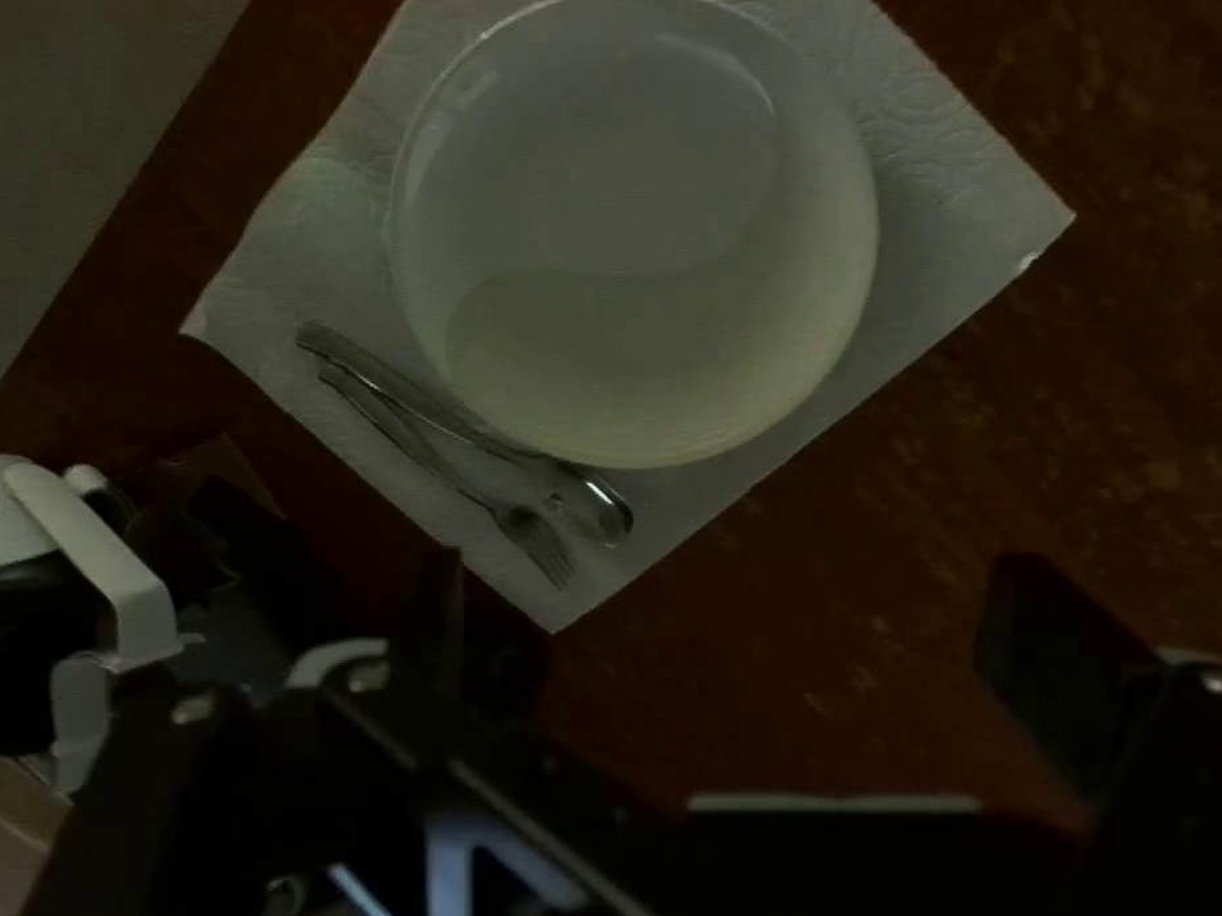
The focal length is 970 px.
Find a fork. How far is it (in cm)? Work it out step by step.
Position in the image: (530, 532)
Edges: (337, 365), (573, 572)
Span in pixels = √((573 − 337)² + (572 − 365)²) = 314 px
True span ≈ 17.5 cm
Distance from the camera = focal length × true span / span in pixels = 970 × 17.5 / 314 = 54.1 cm
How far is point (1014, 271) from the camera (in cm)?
43.6
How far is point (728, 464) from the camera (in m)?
0.507
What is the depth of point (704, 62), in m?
0.409
